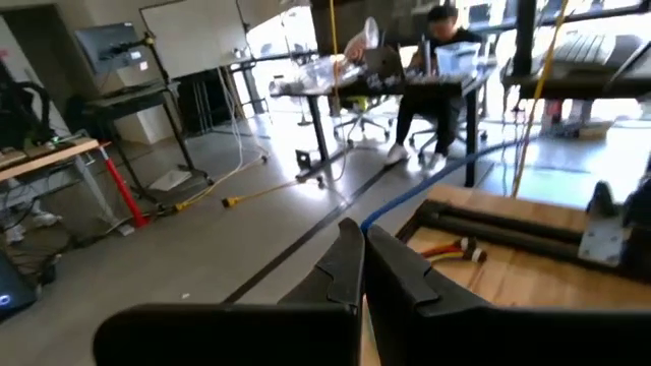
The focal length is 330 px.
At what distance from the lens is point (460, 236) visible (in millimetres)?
678

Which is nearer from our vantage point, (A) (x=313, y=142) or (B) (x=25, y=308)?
(B) (x=25, y=308)

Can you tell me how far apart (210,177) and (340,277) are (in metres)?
3.747

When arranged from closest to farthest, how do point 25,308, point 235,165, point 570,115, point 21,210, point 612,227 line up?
point 612,227 → point 25,308 → point 21,210 → point 570,115 → point 235,165

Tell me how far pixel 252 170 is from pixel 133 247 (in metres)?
1.415

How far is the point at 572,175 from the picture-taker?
7.769 feet

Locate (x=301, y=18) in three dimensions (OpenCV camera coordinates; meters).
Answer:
(-0.317, -2.001, 3.910)

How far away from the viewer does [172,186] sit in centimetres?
324.5

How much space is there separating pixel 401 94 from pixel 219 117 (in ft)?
11.787

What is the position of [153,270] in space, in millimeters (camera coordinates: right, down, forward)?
(-1209, 585, 2255)

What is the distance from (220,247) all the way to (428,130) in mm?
2086

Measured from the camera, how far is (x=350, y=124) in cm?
387.5

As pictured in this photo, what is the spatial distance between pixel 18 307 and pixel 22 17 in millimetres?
3803

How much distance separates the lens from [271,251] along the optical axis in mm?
2220

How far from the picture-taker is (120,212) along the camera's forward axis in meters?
3.124

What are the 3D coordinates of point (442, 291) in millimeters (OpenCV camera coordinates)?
(22, 20, 62)

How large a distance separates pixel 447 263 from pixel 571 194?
2070mm

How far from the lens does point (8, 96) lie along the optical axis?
2.242 meters

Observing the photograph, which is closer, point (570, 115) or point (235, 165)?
point (570, 115)

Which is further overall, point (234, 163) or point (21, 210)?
point (234, 163)

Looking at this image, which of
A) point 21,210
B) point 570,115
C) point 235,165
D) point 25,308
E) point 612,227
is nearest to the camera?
point 612,227

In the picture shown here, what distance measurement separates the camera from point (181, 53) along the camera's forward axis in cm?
393.1

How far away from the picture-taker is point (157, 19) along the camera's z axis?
12.207 feet
